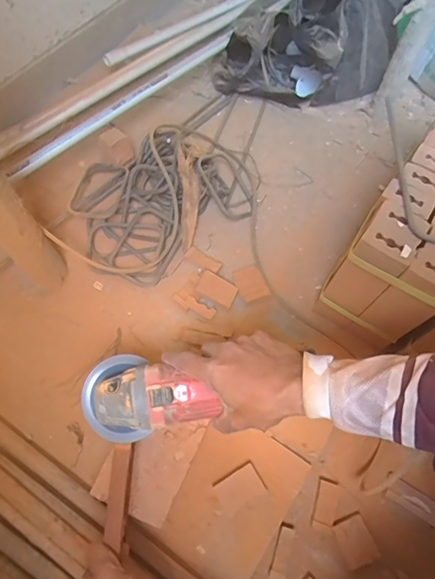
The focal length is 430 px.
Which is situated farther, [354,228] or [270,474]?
[354,228]

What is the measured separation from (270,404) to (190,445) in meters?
0.215

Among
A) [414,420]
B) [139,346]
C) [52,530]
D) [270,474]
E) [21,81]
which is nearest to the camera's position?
[414,420]

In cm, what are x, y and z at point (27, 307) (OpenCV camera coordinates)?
(-31.3, 2.9, 70.6)

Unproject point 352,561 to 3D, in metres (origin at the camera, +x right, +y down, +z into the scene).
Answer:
(0.175, 0.354, 0.556)

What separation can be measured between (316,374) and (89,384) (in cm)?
27.5

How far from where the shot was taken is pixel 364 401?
1.201 feet

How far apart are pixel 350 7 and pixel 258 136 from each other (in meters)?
0.264

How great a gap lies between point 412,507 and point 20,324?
64.0cm

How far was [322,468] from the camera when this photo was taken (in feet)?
2.009

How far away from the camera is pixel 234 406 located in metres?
0.416

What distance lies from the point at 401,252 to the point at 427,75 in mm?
635

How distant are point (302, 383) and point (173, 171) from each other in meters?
0.460

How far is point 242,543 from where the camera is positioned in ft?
1.817

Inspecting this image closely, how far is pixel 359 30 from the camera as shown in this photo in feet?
2.614

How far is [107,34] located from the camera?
2.988 feet

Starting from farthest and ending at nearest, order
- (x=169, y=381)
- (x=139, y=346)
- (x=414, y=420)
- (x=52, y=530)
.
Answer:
(x=139, y=346) > (x=52, y=530) > (x=169, y=381) > (x=414, y=420)

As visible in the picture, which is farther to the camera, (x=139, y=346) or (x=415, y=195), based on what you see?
(x=139, y=346)

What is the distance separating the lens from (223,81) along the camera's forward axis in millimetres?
885

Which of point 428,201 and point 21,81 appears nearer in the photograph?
point 428,201

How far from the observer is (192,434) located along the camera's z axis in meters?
0.569

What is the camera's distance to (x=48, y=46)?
817mm

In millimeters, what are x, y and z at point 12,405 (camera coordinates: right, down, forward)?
(-296, 168, 618)
